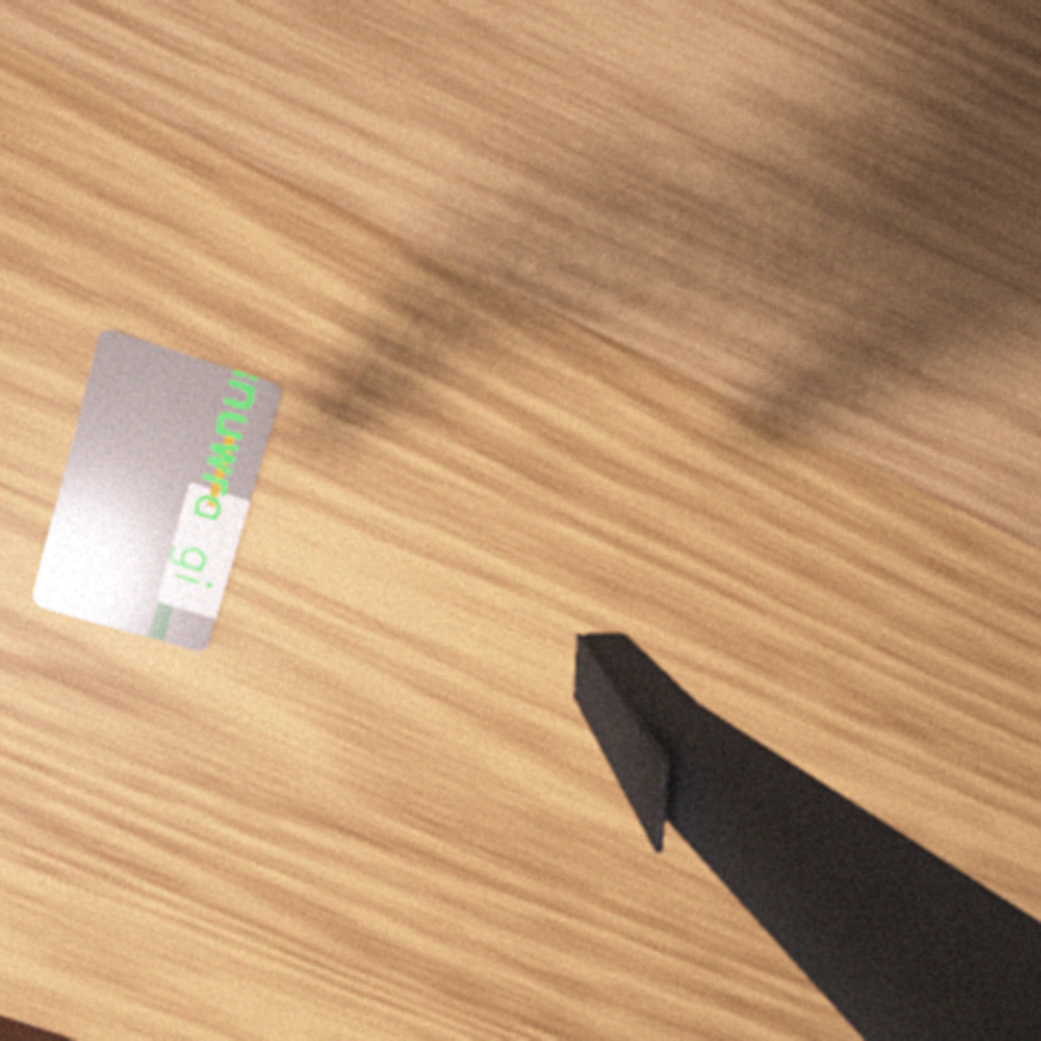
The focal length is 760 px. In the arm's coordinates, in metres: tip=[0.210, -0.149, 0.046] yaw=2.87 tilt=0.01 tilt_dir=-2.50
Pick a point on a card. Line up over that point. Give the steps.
Card: at (155, 491)
Where the gripper would land: (321, 537)
Gap right in the image ≈ -0.049 m
Gap up in the image ≈ 0.014 m
Image right, in the arm's axes = (cos(yaw), sin(yaw)) = (cos(2.87), sin(2.87)) = (-0.963, 0.268)
Image up, in the arm's axes = (-sin(yaw), cos(yaw)) = (-0.268, -0.963)
Move = gap right × image right + gap up × image up = -0.049 × (-0.963, 0.268) + 0.014 × (-0.268, -0.963) = (0.043, -0.027) m
Target = tip + move = (0.210, -0.149) + (0.043, -0.027) = (0.253, -0.176) m
Length of the move = √(0.043² + (-0.027)²) = 0.051 m
Lined up before the move (within 0.02 m)? 0.051 ≥ 0.02, so no
